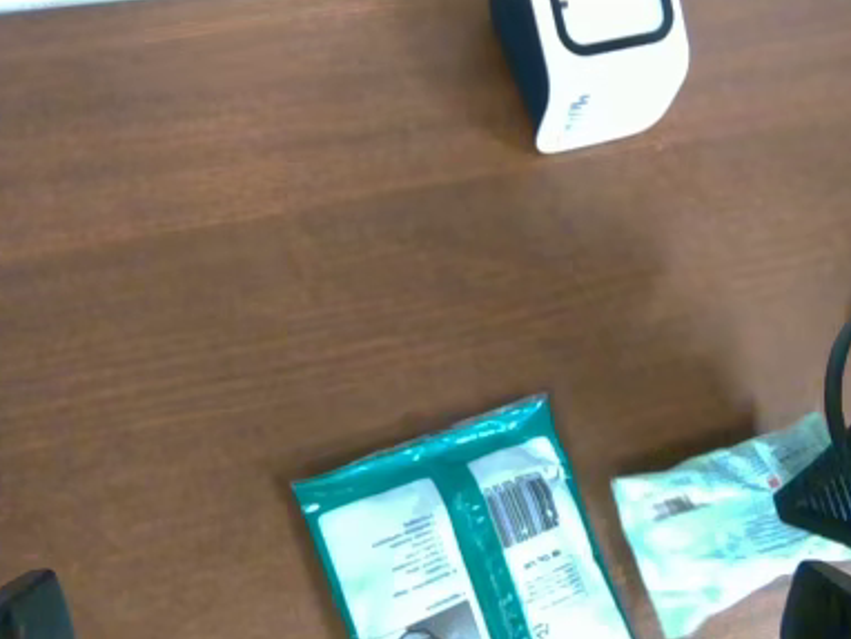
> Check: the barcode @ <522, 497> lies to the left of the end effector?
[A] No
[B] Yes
[A] No
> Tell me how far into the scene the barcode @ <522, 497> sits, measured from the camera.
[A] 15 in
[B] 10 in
[A] 15 in
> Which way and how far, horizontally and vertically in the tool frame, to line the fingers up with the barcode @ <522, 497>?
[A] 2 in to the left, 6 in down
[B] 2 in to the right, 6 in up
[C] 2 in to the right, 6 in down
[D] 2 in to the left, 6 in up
[C] 2 in to the right, 6 in down
